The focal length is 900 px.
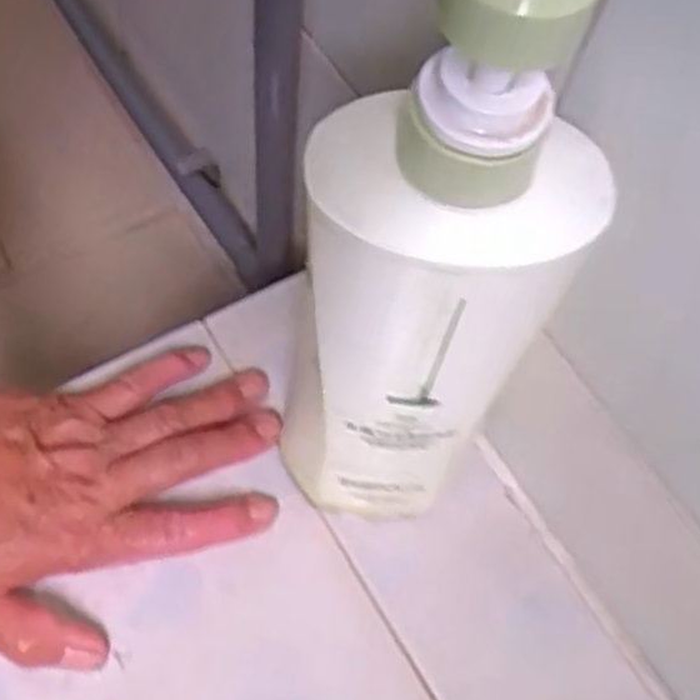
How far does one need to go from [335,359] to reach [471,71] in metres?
0.118

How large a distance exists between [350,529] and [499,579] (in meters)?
0.069

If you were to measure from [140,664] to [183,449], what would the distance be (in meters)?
0.090

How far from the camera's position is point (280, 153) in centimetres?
46.0

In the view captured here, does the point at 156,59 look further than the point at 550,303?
Yes

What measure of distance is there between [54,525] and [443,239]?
8.86 inches

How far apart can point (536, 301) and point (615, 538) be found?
6.24 inches

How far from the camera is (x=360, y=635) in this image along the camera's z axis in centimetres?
38.8

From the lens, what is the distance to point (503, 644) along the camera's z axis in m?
0.386

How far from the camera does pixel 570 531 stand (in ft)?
1.318

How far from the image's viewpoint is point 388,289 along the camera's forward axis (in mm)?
244

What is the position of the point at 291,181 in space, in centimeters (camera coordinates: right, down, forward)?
(-3.1, -8.9, 47.4)

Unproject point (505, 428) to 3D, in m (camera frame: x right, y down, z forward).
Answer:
(0.071, 0.036, 0.412)

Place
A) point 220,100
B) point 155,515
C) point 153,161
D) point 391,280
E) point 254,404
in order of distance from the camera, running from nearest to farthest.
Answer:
point 391,280 < point 155,515 < point 254,404 < point 220,100 < point 153,161

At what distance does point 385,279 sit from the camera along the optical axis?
0.787 feet

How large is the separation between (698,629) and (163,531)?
0.215m

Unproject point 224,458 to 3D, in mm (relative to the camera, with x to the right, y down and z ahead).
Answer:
(-55, 47, 392)

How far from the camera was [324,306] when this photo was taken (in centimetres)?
26.6

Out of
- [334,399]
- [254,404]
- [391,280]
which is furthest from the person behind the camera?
[254,404]

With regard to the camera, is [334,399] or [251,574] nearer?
[334,399]

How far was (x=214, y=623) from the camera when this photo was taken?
1.259 ft

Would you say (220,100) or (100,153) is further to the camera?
(100,153)

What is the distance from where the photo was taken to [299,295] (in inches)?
17.59
